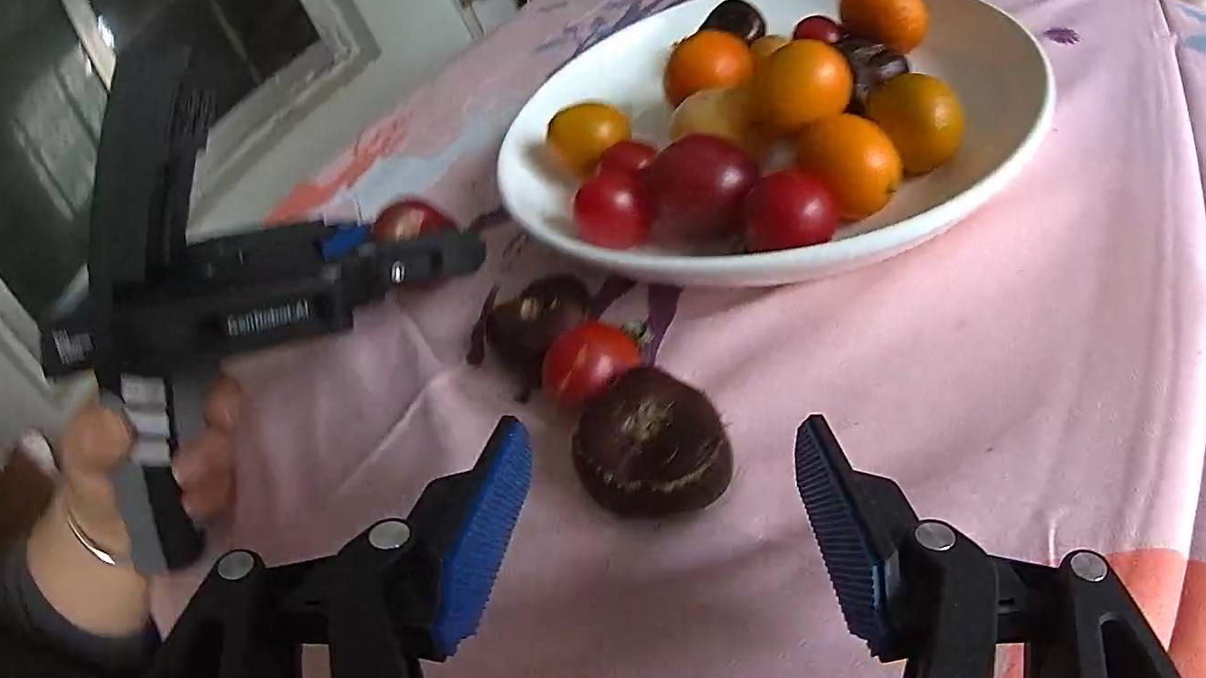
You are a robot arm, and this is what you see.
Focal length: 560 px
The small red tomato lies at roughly sixteen centimetres from the camera.
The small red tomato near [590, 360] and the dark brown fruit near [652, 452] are four centimetres apart.
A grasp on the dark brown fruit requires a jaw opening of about four centimetres.
